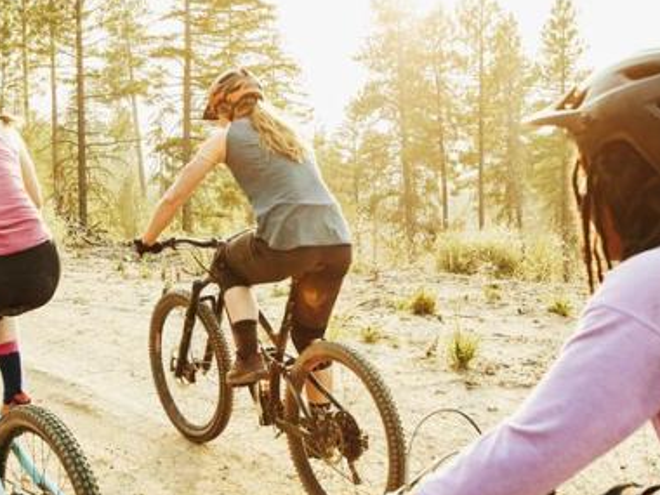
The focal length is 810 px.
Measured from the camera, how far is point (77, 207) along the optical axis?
3261 centimetres

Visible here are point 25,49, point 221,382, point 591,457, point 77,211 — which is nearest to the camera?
point 591,457

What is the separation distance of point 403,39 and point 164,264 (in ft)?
96.4

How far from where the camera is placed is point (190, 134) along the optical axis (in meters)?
28.2

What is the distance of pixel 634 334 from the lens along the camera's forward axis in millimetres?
1435

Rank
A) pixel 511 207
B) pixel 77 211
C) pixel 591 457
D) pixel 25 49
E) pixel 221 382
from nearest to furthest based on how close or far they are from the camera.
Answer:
pixel 591 457 < pixel 221 382 < pixel 77 211 < pixel 25 49 < pixel 511 207

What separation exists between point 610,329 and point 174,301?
199 inches

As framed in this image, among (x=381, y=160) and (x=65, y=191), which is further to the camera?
(x=381, y=160)

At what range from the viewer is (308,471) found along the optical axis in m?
5.15

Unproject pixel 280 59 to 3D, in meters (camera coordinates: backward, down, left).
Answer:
(-30.07, -6.94, 1.82)

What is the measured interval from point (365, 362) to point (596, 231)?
2969 mm

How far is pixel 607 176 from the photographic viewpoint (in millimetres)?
1739

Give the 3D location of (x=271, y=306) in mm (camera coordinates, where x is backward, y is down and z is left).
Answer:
(-11147, 824, 798)

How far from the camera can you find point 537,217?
229ft

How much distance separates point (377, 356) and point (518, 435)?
691cm

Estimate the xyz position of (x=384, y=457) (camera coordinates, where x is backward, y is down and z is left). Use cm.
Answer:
(-517, 135, -35)

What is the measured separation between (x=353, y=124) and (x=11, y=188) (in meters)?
46.4

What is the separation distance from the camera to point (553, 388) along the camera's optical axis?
1501mm

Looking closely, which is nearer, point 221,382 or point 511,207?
point 221,382

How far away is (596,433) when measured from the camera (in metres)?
1.49

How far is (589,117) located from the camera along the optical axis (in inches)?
69.3

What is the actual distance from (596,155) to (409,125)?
4153 centimetres

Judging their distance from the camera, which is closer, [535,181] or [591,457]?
[591,457]
